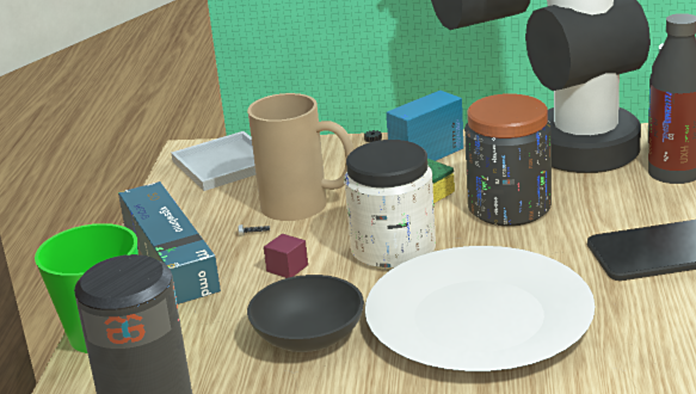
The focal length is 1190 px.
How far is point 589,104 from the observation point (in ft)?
4.079

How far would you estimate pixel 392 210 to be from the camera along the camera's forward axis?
42.57 inches

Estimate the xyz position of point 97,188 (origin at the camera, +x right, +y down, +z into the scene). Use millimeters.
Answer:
(-613, -22, 2887)

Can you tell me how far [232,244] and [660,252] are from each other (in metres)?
0.412

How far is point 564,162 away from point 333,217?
0.253 metres

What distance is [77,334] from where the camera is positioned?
102.2cm

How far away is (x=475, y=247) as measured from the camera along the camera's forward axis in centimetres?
110.9

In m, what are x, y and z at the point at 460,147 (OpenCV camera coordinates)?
(0.126, -0.055, 1.331)

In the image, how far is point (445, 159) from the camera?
131.6 cm

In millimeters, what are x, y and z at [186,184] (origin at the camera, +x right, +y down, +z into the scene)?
(-179, -14, 1313)

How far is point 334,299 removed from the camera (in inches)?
41.42

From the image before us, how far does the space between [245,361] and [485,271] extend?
0.238 meters

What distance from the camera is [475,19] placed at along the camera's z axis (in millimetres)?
1434

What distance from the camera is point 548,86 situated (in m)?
1.248

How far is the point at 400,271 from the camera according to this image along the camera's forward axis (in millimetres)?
1084
